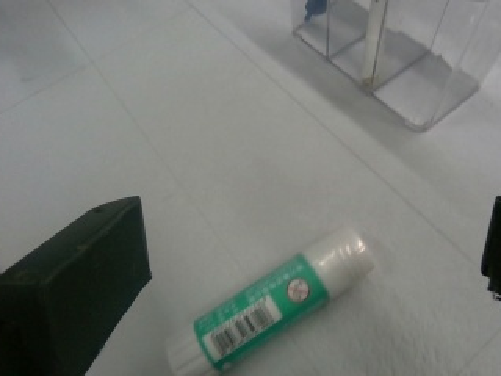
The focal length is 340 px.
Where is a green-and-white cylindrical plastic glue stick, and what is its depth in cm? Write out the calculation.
Position in the image: (326, 270)
Edges: (253, 284), (281, 327)
Size in the image = √((281 - 253)² + (327 - 284)²) = 51 px
True size ≈ 2.2 cm
Distance = focal length × true size / size in the image = 340 × 2.2 / 51 = 14.7 cm
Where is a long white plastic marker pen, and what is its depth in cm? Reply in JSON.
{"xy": [371, 27], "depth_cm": 18.3}
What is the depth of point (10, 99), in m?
0.25
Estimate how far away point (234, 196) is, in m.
0.20
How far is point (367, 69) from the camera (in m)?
0.21
